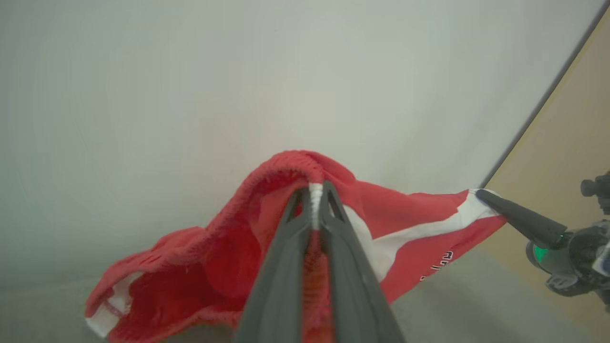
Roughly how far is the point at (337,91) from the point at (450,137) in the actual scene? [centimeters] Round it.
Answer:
About 50 centimeters.
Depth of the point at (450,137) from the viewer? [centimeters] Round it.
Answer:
About 72 centimeters.
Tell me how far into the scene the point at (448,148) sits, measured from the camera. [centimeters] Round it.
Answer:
About 75 centimeters.
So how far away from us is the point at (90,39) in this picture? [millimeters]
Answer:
About 214 millimeters.
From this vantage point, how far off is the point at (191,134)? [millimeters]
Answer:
About 309 millimeters.
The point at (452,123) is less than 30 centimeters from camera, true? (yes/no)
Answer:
No.
